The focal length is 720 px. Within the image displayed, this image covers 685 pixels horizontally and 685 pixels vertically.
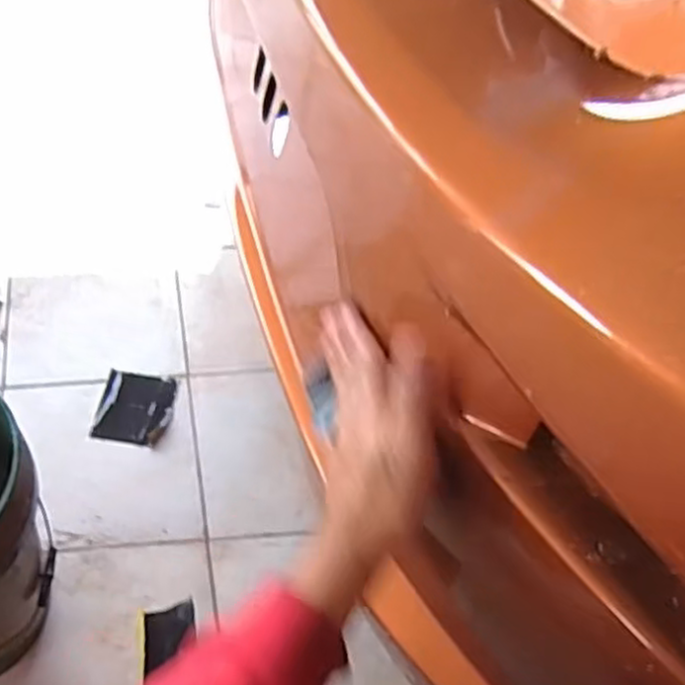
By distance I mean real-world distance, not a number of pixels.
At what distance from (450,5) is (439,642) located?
42.2cm

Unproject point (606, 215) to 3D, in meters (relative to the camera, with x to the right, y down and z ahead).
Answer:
(0.114, -0.051, 0.383)

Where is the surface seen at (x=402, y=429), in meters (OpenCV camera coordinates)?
(0.031, 0.053, 0.426)

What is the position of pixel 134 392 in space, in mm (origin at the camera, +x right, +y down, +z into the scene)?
(-331, 82, 1124)

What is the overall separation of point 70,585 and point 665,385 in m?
0.792

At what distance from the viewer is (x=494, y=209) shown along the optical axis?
41.3cm

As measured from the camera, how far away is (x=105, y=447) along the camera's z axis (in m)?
1.042

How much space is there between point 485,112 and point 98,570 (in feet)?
2.414

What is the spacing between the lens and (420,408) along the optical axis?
43.0 centimetres

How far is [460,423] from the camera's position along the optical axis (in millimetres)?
448

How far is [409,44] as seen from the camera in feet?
1.672

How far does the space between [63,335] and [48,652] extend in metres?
0.556

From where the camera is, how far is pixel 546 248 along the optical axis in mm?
388

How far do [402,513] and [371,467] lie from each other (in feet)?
0.105

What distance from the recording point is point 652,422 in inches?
13.35

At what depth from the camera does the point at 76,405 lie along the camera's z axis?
1079mm

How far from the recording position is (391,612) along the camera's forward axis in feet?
1.817
